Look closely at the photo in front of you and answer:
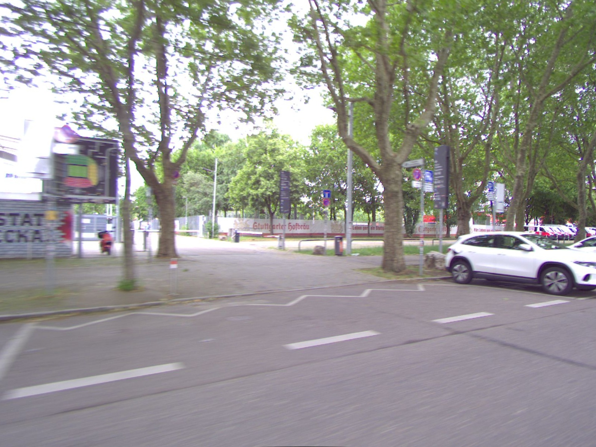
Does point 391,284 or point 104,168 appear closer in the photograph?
point 391,284

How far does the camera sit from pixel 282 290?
32.3 feet

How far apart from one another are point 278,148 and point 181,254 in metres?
25.9

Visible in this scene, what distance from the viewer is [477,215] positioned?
68.5 meters

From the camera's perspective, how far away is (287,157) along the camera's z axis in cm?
4024

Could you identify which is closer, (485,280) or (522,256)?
(522,256)

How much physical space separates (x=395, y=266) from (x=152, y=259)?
31.5 feet

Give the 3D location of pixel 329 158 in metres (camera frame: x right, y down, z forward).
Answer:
(3.81, -7.52, 44.10)

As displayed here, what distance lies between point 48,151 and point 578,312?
11535 mm

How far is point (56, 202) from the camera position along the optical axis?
16190 millimetres

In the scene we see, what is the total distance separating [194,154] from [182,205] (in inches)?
289

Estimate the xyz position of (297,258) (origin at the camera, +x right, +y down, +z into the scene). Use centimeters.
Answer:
(-4, 156, 1692)

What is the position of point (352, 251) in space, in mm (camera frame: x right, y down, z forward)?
(3161, 1549, 21222)

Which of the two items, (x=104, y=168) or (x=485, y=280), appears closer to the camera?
(x=485, y=280)

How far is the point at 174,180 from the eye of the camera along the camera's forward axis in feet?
59.6

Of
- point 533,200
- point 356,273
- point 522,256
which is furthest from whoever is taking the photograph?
point 533,200

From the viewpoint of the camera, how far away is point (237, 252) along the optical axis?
62.6ft

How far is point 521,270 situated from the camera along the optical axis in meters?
9.85

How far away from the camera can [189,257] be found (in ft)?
52.2

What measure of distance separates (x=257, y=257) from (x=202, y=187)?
31.5 metres

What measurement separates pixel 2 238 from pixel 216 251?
8.89 metres

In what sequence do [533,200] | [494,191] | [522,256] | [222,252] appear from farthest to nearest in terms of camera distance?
[533,200], [222,252], [494,191], [522,256]

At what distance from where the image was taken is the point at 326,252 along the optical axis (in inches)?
803
